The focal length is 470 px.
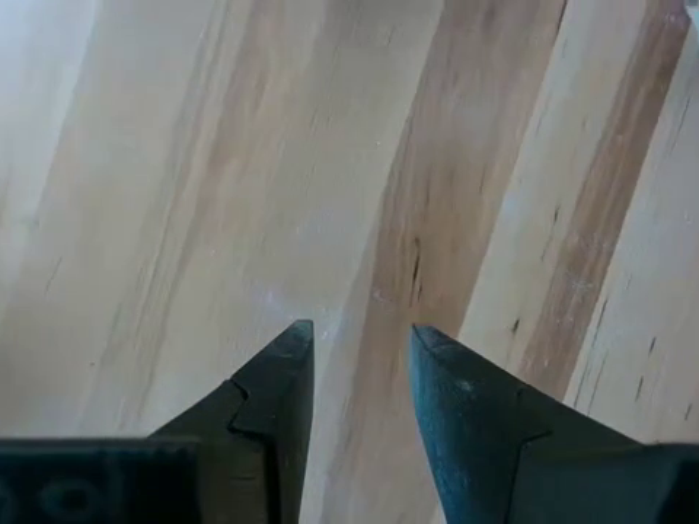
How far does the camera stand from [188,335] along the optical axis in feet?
0.609

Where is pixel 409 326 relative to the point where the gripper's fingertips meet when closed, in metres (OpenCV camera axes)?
(0.019, 0.005, 0.073)

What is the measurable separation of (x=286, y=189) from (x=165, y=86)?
0.066 meters

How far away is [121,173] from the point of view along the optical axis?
0.617ft

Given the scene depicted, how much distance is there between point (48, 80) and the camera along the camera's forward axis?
0.190 metres

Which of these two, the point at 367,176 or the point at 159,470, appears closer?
the point at 159,470

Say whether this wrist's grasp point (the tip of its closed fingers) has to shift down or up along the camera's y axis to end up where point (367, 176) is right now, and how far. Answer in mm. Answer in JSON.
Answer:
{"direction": "up", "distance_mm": 53}

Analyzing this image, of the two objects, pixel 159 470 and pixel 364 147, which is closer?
pixel 159 470

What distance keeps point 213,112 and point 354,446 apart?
0.143 m

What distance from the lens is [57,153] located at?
0.189 m

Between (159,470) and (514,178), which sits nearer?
(159,470)

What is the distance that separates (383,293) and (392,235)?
0.074 ft

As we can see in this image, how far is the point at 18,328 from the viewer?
0.618 ft

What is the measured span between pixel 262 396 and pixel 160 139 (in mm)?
150

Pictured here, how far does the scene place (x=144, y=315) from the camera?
0.187 metres

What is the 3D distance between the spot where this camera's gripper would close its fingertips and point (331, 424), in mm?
86

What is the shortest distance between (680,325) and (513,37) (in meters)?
0.124

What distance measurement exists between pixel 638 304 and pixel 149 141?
0.199 meters

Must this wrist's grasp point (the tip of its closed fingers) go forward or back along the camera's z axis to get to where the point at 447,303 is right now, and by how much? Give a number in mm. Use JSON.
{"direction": "forward", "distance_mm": 72}

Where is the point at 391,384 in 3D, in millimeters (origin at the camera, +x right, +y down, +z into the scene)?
(16, 47, 182)

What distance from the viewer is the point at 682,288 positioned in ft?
0.585

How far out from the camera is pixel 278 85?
0.611 ft

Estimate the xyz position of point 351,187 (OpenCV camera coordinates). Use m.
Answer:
(0.001, -0.029, 0.184)

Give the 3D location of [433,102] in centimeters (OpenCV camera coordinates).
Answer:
(3.2, -6.1, 18.3)

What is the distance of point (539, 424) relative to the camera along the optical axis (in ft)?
0.212
